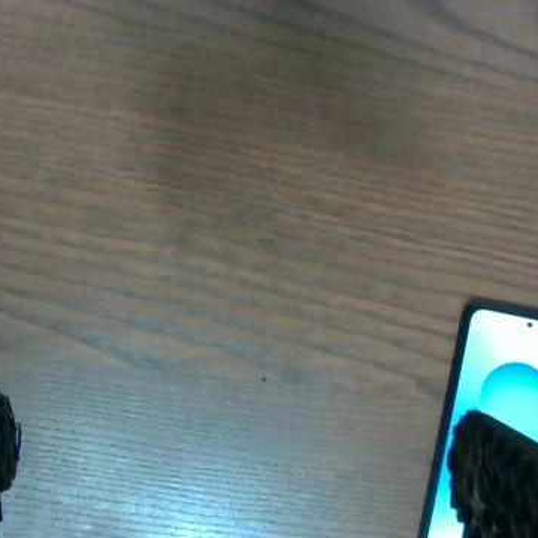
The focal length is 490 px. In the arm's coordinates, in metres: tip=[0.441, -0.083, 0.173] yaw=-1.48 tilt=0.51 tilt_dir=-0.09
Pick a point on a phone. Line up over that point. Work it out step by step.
Phone: at (520, 342)
Spot straight below the gripper: (198, 344)
Offset right in the image ≈ 0.186 m
Offset up in the image ≈ 0.002 m
Image right, in the arm's axes = (cos(yaw), sin(yaw)) = (cos(-1.48), sin(-1.48)) = (0.091, -0.996)
Image up, in the arm's axes = (-sin(yaw), cos(yaw)) = (0.996, 0.091)
Move = offset right · image right + offset up · image up = 0.186 · (0.091, -0.996) + 0.002 · (0.996, 0.091) = (0.019, -0.185) m
Goal = tip + move = (0.441, -0.083) + (0.019, -0.185) = (0.460, -0.268) m
Distance to move = √(0.019² + (-0.185)²) = 0.186 m
Lined up before the move (within 0.02 m)? 0.186 ≥ 0.02, so no
